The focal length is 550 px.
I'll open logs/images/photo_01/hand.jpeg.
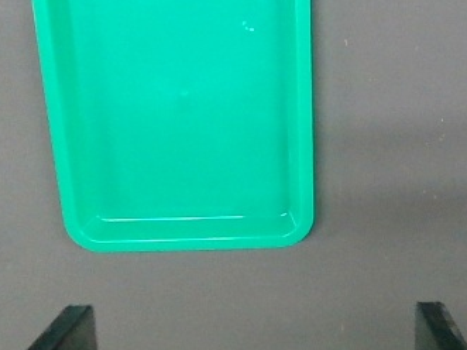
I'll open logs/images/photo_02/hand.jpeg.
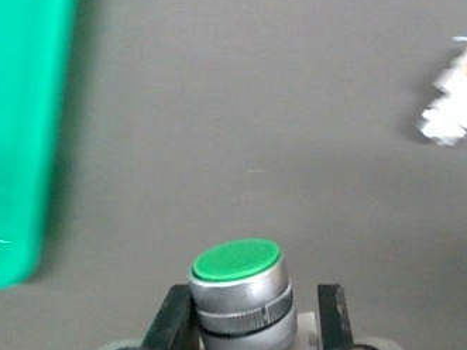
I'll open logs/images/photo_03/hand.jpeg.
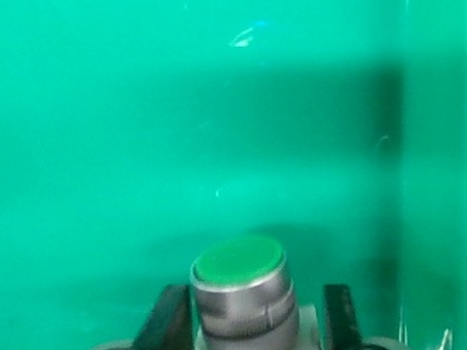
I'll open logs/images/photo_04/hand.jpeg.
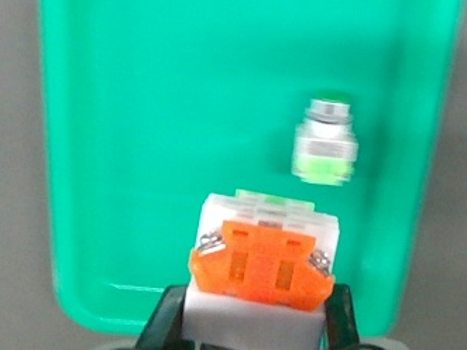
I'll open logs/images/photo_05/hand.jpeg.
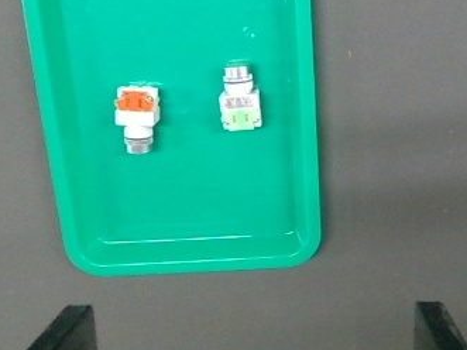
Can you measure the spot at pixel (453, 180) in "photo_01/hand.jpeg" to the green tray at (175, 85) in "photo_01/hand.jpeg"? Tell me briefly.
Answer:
It's about 31.5 centimeters.
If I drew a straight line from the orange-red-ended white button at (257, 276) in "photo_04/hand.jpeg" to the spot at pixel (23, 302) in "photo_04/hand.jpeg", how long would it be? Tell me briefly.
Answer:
Straight line: 39.5 centimeters.
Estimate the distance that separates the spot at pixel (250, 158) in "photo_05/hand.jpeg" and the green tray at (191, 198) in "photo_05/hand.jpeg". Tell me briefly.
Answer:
The distance is about 7.7 centimeters.
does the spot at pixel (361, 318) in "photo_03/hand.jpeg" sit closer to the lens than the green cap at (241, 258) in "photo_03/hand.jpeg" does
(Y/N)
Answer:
N
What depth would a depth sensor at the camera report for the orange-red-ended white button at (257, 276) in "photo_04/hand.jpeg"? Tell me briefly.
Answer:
Around 14.6 centimeters.
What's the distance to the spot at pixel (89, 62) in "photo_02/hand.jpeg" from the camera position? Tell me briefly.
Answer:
Approximately 38.8 centimeters.
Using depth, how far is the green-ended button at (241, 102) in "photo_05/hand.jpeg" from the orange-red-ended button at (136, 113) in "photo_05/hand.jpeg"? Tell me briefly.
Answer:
My estimate is 10.2 centimeters.
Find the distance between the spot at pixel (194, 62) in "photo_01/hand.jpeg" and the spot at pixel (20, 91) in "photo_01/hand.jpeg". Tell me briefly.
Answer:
About 18.5 centimeters, straight-line.
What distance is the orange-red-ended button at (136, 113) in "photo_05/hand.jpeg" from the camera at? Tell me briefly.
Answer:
Roughly 53.3 centimeters.
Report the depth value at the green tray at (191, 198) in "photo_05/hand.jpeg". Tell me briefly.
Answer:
The depth is 58.7 centimeters.
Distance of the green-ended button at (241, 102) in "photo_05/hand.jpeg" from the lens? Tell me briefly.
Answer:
Approximately 51.9 centimeters.
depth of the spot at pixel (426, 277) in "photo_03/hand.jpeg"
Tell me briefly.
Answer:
16.3 centimeters or so.
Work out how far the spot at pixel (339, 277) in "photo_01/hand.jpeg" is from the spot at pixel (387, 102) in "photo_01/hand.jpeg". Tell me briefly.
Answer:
roughly 20.9 centimeters
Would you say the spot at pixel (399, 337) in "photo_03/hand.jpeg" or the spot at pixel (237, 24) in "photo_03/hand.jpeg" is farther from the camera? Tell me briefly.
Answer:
My answer is the spot at pixel (399, 337) in "photo_03/hand.jpeg".
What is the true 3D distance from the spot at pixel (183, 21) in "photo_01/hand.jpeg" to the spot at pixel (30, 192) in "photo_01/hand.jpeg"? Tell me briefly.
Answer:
About 25.5 centimeters.
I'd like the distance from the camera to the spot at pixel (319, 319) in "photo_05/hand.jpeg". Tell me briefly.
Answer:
Its depth is about 62.1 centimeters.
